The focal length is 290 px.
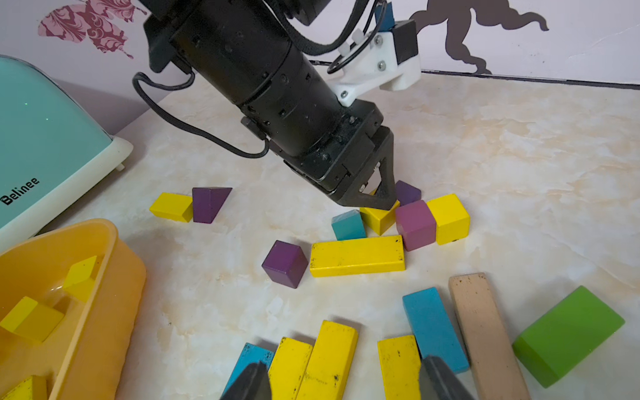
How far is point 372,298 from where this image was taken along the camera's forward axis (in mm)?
262

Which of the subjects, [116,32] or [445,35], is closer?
[445,35]

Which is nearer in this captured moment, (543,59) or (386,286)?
(386,286)

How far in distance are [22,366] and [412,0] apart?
0.650m

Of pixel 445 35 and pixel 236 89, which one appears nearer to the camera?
pixel 236 89

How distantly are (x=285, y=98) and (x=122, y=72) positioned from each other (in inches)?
24.48

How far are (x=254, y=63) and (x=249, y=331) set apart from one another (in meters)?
0.212

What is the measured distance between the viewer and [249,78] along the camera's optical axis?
184 millimetres

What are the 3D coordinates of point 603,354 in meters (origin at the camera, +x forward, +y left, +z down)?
(0.187, -0.199, 0.101)

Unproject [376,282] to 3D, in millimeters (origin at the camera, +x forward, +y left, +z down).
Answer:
(271, -54, 73)

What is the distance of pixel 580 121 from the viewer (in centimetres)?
32.8

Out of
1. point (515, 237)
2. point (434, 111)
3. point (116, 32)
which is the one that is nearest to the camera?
point (515, 237)

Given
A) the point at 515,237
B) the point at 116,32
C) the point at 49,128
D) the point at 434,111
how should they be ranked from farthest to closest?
the point at 116,32 → the point at 49,128 → the point at 434,111 → the point at 515,237

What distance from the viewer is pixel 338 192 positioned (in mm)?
220

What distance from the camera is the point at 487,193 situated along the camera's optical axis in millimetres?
300

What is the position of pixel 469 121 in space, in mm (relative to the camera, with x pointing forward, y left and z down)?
(377, -199, -97)

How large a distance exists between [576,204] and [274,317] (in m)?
0.307

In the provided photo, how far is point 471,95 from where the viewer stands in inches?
16.21

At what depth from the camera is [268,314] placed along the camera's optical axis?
0.922ft

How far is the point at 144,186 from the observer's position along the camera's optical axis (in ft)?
1.550

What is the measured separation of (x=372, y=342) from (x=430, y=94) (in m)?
0.349

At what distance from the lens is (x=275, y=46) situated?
184mm

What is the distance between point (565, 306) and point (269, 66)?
0.247 m
